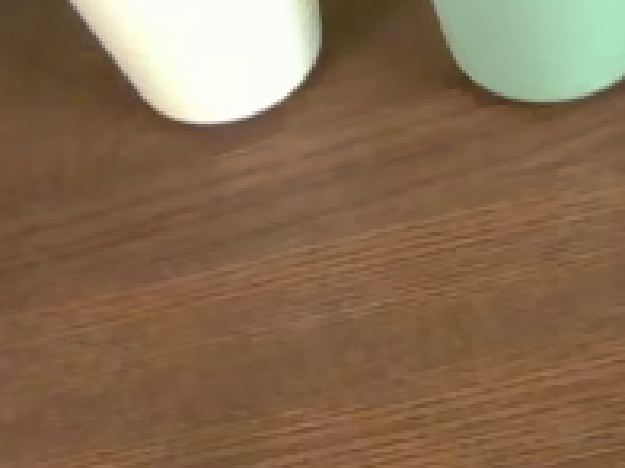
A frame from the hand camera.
Depth reading at point (288, 310)?
Answer: 26 cm
Can you measure point (384, 300) to point (218, 304)?
Answer: 4 cm
Does point (196, 367) fall at a range of less than 30 cm from the camera? (yes/no)
Answer: Yes
What's the range from the camera to point (218, 304)?
Answer: 27 cm
How far into the scene is point (384, 300), counting from the camera?
Answer: 25 cm
